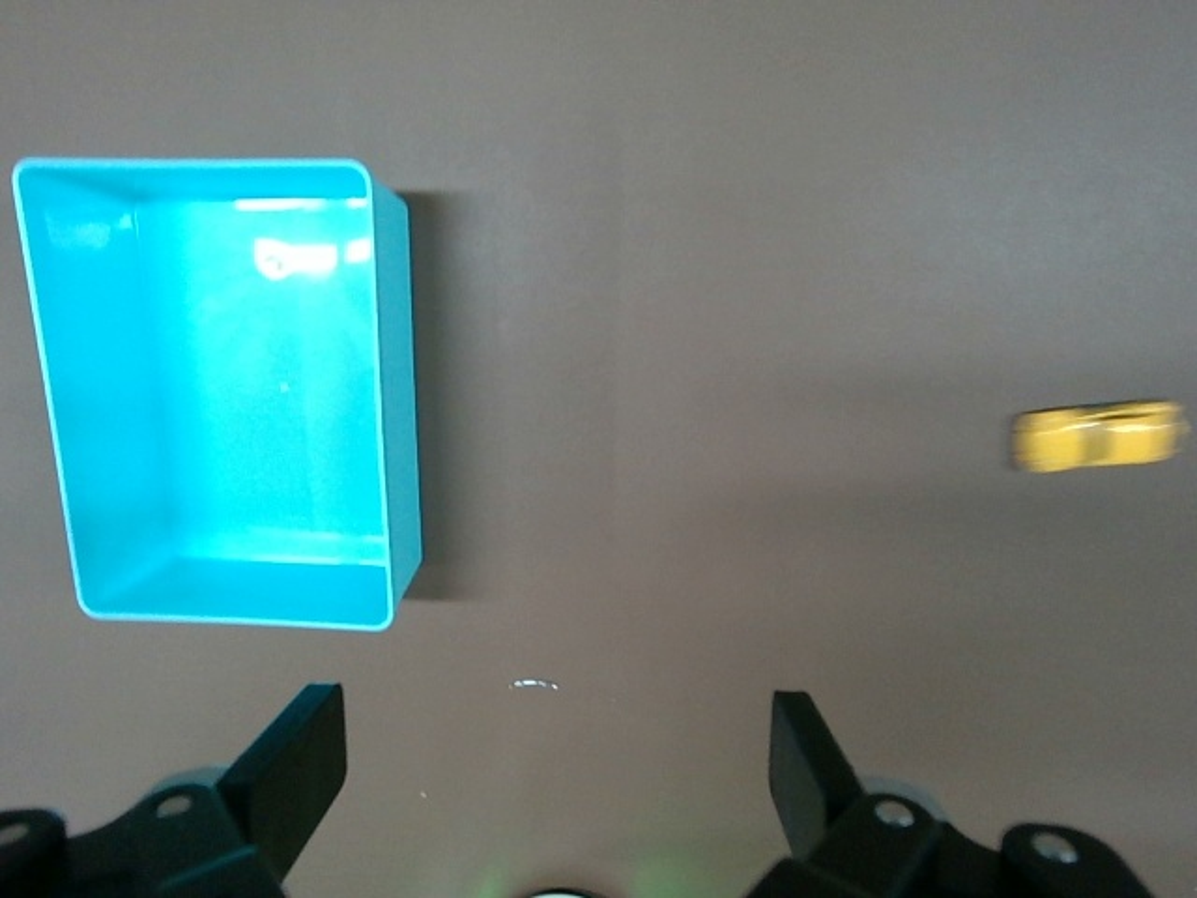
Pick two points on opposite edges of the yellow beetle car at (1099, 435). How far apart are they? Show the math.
Real span ≈ 4.8 cm
Edge pixels: (1096, 404), (1102, 464)
Apparent span = √((1102 - 1096)² + (464 - 404)²) = 60 px
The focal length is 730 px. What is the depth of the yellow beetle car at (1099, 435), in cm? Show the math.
Depth = focal length × real span / apparent span = 730 × 4.8 / 60 = 58.4 cm
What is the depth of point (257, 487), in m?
0.616
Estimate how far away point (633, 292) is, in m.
0.562
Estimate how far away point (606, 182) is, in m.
0.545
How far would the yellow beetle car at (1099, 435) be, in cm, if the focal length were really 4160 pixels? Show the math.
Depth = focal length × real span / apparent span = 4160 × 4.8 / 60 = 332.8 cm
